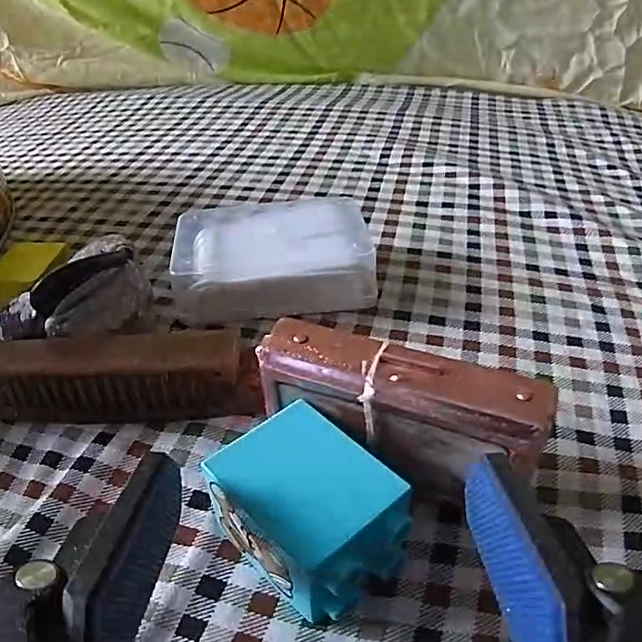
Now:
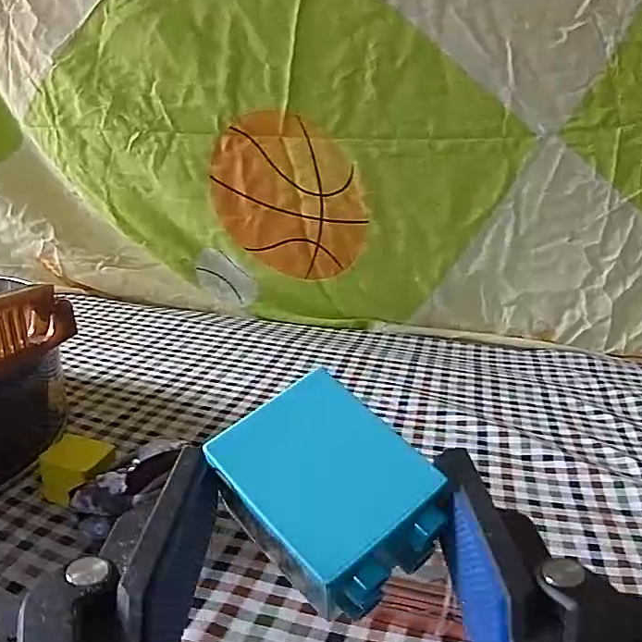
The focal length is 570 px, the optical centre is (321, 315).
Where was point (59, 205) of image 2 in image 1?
[9, 11]
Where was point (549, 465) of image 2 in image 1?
[551, 224]
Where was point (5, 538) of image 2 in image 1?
out of view
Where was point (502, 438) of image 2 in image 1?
[498, 190]
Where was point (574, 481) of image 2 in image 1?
[582, 243]
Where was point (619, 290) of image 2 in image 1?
[632, 36]
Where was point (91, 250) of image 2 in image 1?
[48, 47]
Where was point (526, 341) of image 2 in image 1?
[531, 89]
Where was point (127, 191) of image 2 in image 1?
out of view
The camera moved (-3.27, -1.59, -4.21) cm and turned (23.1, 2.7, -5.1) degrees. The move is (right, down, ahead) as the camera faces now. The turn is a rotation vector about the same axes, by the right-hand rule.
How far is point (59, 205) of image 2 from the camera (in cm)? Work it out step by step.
Same point in image 1: (9, 11)
Lens distortion: too large to triangulate
Estimated depth ≈ 57.4 cm
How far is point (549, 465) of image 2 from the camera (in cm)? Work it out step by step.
Same point in image 1: (551, 224)
Lens distortion: too large to triangulate
Estimated depth ≈ 31.3 cm
